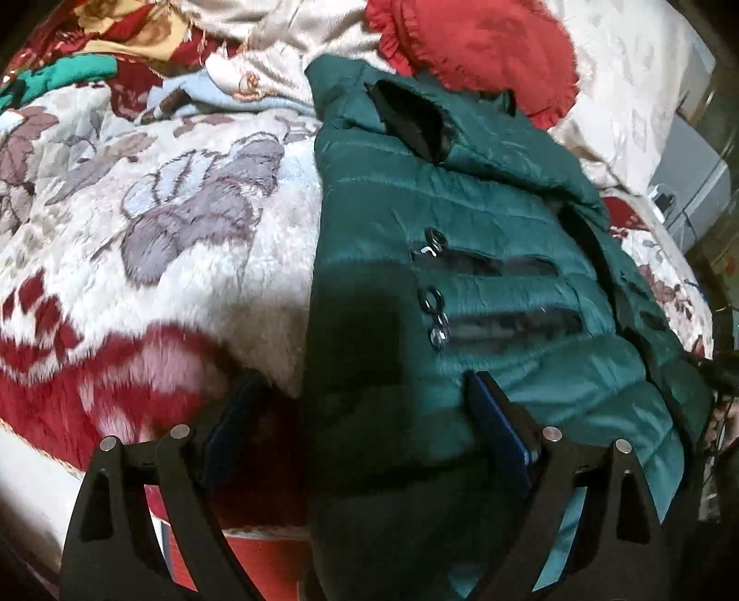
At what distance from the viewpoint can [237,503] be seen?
0.257 ft

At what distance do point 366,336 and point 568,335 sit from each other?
0.381ft

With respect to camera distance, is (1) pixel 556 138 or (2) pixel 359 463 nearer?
(2) pixel 359 463

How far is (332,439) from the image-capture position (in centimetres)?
8.6

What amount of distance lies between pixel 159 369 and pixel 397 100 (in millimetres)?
241

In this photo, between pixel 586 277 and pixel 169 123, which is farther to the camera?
pixel 169 123

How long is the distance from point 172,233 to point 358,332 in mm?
115

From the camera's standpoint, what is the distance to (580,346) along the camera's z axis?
4.93 inches

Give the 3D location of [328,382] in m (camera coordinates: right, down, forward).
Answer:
(-0.013, 0.027, 0.096)

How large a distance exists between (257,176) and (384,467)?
0.162 metres

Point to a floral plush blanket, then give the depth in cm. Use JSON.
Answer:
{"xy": [176, 222], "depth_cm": 12.9}

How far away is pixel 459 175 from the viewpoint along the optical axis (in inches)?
7.26

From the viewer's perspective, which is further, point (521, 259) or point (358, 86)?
point (358, 86)

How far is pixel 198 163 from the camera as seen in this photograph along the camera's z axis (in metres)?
0.164

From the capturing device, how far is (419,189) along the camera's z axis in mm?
158

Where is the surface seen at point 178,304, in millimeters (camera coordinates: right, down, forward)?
(-83, 1, 106)

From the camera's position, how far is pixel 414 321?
0.353 feet

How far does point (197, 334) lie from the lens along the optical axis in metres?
0.101

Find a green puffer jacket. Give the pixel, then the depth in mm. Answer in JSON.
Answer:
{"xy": [462, 222], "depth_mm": 153}

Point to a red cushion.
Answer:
(481, 51)
